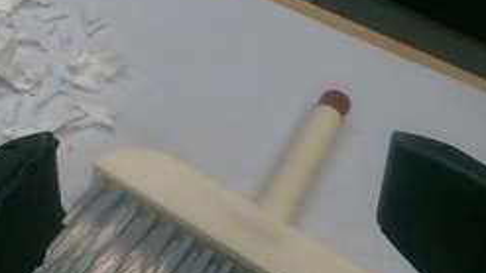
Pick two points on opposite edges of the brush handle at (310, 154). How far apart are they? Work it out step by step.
True size: about 2.1 cm
Opposite edges: (292, 145), (323, 162)
Size in the image = sqrt((323 - 292)^2 + (162 - 145)^2) = 35 px
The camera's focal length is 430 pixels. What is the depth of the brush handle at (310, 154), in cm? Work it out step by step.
Distance = focal length * true size / size in the image = 430 * 2.1 / 35 = 25.8 cm
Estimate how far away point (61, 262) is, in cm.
17.8
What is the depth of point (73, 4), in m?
0.34
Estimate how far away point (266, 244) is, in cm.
19.3
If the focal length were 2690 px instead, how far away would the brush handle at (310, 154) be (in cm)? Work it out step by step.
Distance = focal length * true size / size in the image = 2690 * 2.1 / 35 = 161.4 cm
